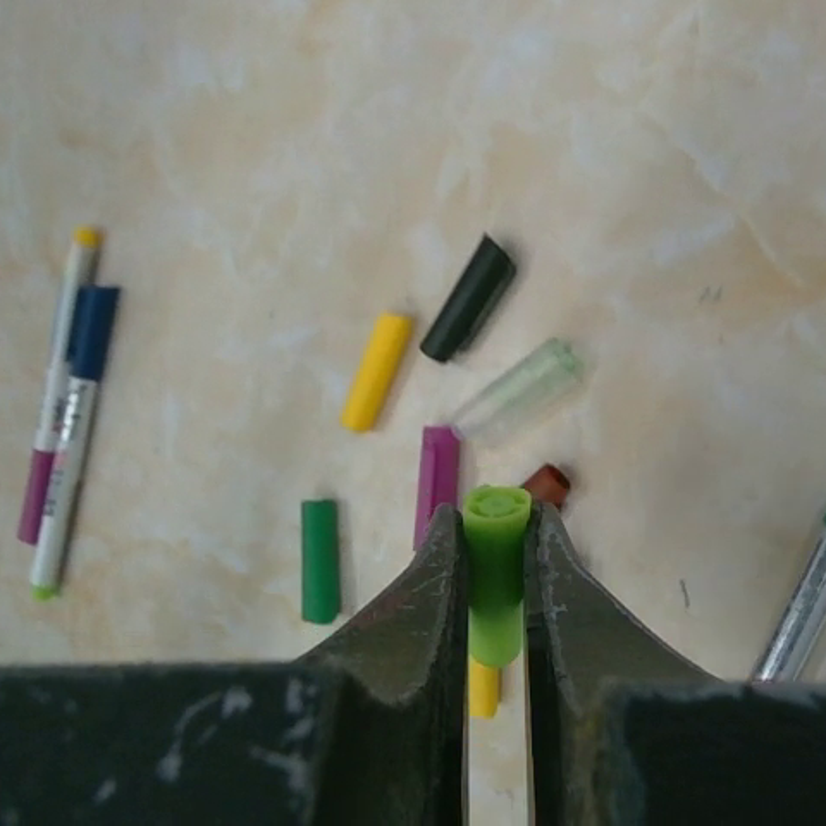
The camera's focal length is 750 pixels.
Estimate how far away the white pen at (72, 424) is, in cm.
32.6
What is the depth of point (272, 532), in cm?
27.4
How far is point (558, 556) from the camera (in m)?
0.112
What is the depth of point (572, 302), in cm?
22.5
